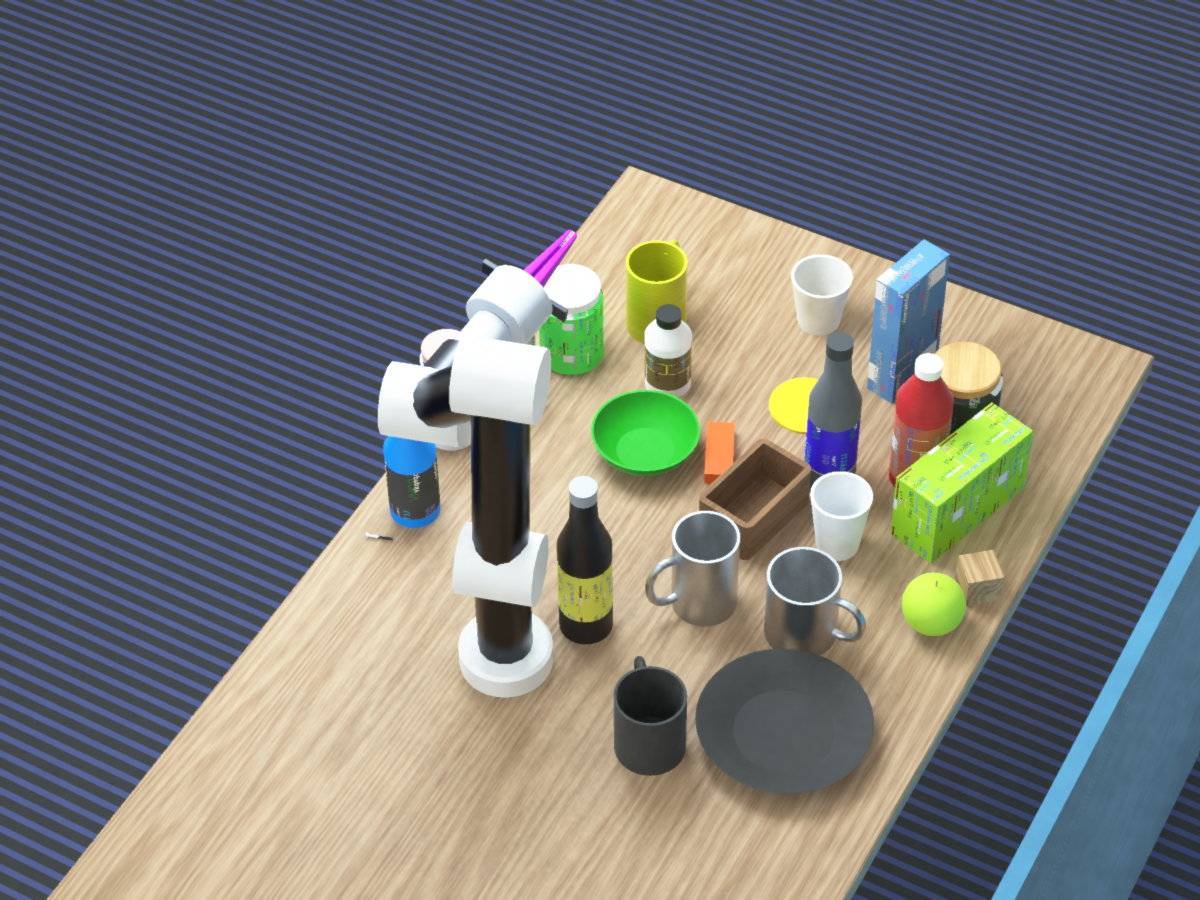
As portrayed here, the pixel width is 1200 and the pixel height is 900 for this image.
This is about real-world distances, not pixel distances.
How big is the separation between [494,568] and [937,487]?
0.528 meters

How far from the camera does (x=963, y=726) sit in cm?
384.8

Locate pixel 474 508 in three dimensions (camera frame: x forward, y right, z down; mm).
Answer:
(2823, -129, 60)

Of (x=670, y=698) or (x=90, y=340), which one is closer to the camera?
(x=670, y=698)

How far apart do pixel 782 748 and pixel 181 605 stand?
134.5cm

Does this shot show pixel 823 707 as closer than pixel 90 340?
Yes

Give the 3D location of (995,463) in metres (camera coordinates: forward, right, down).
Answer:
(3.077, 0.443, 0.015)

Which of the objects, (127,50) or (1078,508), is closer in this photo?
(1078,508)

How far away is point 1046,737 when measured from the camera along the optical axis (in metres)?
3.834

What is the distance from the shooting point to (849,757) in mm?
2907

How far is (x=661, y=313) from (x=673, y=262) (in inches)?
5.15

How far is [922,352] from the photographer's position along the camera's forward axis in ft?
10.688

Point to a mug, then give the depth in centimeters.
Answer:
[806, 602], 306.3 centimeters

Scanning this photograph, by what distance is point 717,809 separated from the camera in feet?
9.466

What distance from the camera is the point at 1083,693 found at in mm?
3884

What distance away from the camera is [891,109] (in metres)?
4.714

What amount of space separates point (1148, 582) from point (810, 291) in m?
0.939

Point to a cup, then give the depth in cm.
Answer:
[820,292], 336.1 cm

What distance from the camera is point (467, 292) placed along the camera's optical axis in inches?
174.36
